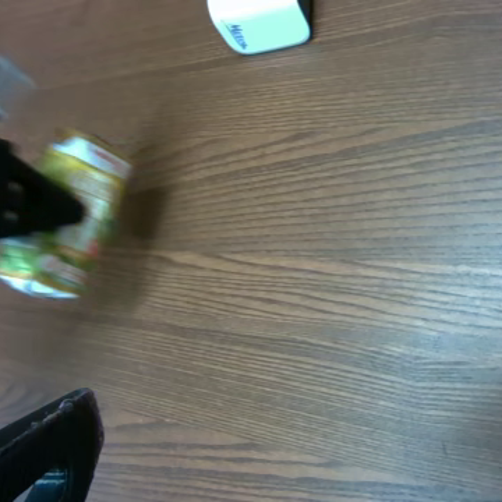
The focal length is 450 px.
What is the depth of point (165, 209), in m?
0.48
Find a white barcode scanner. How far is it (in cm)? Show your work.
Location: (260, 25)
Edges: (216, 27), (310, 27)
Size in the image = 310 - 216 = 94 px
Actual size: about 9.1 cm
Distance = focal length * actual size / size in the image = 450 * 9.1 / 94 = 43.6 cm
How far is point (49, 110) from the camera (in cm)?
58.1
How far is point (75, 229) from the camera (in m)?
0.37
